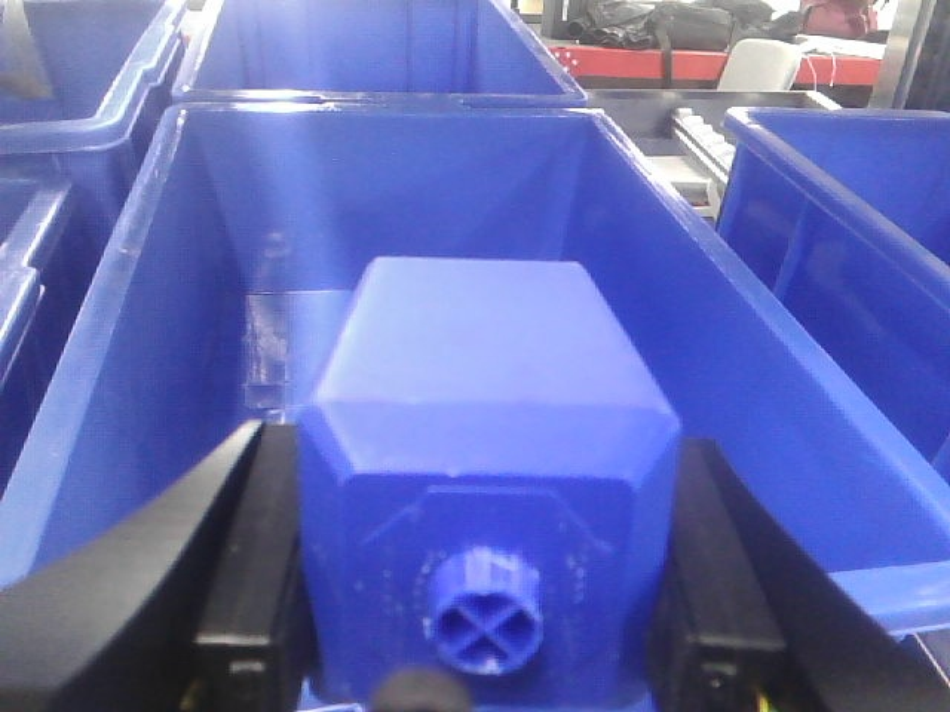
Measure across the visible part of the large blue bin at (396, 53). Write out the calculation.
True size ~ 34.2 cm
Opposite edges: (187, 53), (549, 53)
Size in pixels = 549 - 187 = 362 px
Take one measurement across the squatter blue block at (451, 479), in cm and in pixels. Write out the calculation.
True size ~ 4.0 cm
Opposite edges: (301, 475), (670, 487)
Size in pixels = sqrt((670 - 301)**2 + (487 - 475)**2) = 369 px
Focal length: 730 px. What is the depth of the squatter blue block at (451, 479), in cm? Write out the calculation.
Depth = focal length * true size / size in pixels = 730 * 4.0 / 369 = 7.9 cm
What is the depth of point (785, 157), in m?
0.552
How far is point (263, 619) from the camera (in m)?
0.079
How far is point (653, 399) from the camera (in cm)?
8.4
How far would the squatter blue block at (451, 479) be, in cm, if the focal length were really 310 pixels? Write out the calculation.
Depth = focal length * true size / size in pixels = 310 * 4.0 / 369 = 3.4 cm
